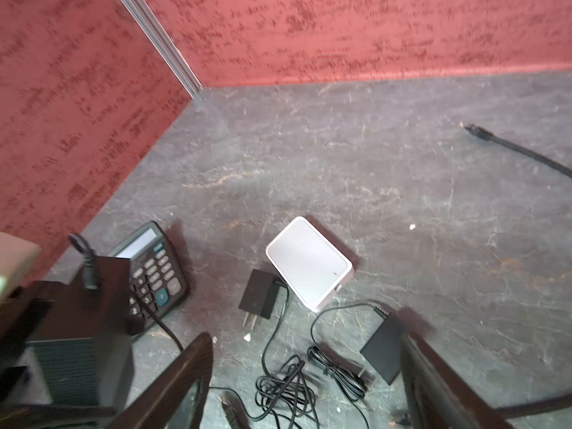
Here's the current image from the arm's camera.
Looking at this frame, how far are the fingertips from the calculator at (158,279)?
35.7 cm
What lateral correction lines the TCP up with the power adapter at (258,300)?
left by 5.1 cm
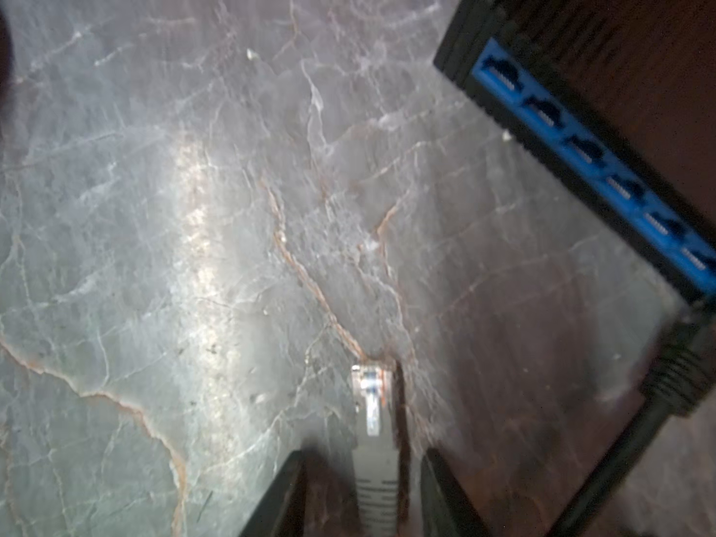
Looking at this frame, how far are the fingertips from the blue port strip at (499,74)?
11.2 cm
